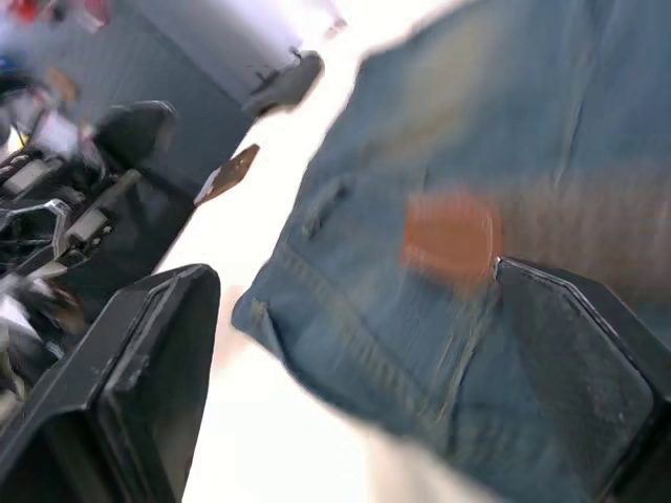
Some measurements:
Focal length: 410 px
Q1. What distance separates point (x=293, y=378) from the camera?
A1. Point (x=293, y=378) has a depth from the camera of 0.268 metres.

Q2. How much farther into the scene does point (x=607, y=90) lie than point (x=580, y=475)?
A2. Point (x=607, y=90) is farther from the camera than point (x=580, y=475) by 0.136 metres.

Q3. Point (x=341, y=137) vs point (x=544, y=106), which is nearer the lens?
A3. Of point (x=341, y=137) and point (x=544, y=106), the one in front from the camera's view is point (x=544, y=106).

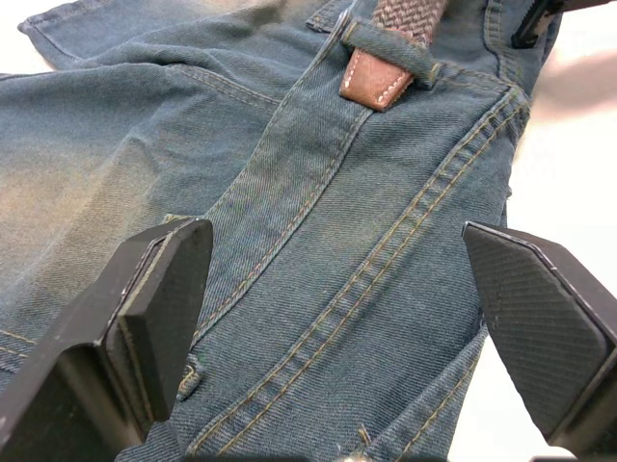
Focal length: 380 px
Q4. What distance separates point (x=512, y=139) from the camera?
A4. Point (x=512, y=139) has a depth from the camera of 0.211 metres.

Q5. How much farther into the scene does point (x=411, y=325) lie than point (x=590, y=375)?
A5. Point (x=411, y=325) is farther from the camera than point (x=590, y=375) by 0.104 metres.

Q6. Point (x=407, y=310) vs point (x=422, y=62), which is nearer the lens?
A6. Of point (x=407, y=310) and point (x=422, y=62), the one in front from the camera's view is point (x=407, y=310).

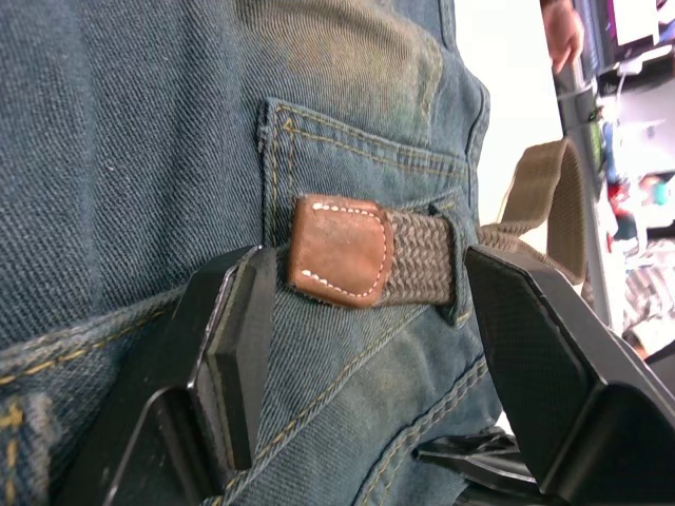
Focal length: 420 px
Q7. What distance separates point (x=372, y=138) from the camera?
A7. Point (x=372, y=138) has a depth from the camera of 0.145 metres.

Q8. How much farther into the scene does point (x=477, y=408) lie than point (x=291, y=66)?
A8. Point (x=477, y=408) is farther from the camera than point (x=291, y=66) by 0.060 metres.

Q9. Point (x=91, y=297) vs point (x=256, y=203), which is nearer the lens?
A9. Of point (x=91, y=297) and point (x=256, y=203), the one in front from the camera's view is point (x=91, y=297).

